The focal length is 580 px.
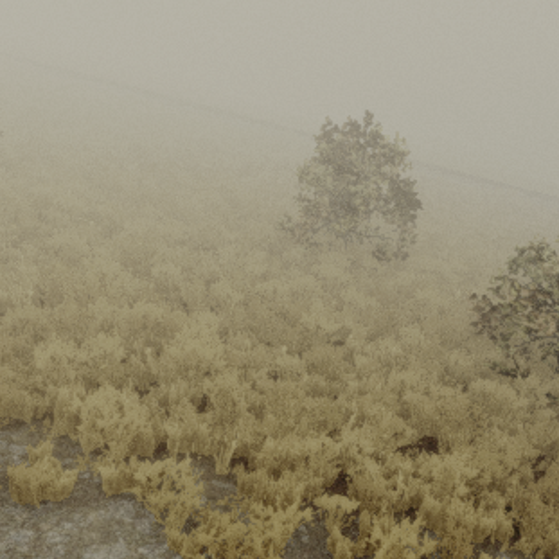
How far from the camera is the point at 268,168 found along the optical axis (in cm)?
2307

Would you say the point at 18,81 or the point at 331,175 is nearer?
the point at 331,175

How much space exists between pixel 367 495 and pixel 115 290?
520cm

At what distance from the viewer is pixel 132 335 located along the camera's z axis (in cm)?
806

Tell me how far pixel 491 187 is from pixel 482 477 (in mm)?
32263

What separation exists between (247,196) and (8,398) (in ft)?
39.3

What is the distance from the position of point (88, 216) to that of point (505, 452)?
10.2 metres

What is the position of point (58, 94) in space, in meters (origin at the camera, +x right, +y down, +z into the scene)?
(-9.88, -8.12, 30.30)

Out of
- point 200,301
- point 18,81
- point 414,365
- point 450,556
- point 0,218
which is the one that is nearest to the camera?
point 450,556

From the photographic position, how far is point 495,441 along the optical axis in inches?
270

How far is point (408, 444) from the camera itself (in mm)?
6988

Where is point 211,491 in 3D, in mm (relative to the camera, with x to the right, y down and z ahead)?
(-648, 2055, 5403)

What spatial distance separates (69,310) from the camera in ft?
25.3

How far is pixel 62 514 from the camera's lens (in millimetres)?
4786

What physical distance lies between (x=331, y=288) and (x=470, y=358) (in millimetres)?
3428

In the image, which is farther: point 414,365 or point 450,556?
point 414,365

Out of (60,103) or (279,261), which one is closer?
(279,261)

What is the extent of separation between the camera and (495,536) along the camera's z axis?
5398mm

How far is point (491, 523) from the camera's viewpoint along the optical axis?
5.26 metres

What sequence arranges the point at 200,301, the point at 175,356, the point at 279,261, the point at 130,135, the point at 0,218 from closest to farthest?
1. the point at 175,356
2. the point at 200,301
3. the point at 0,218
4. the point at 279,261
5. the point at 130,135
